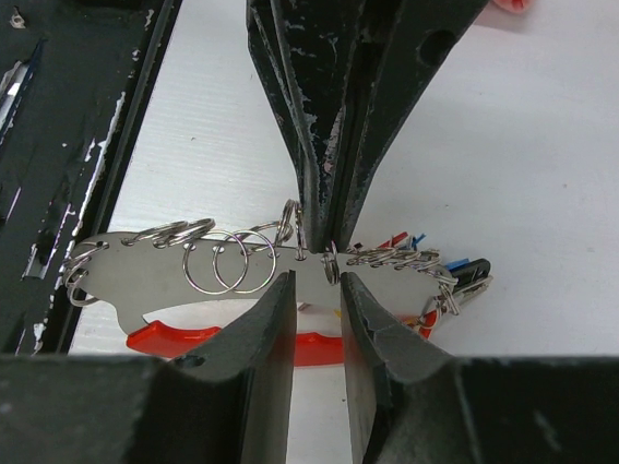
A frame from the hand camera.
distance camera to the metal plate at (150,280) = 155 mm.
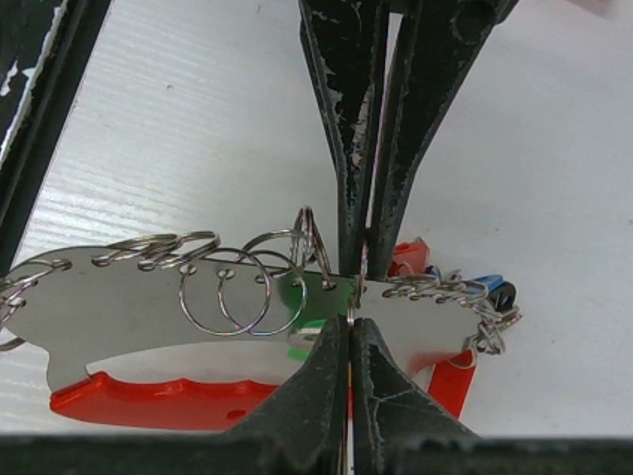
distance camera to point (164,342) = 155 mm.
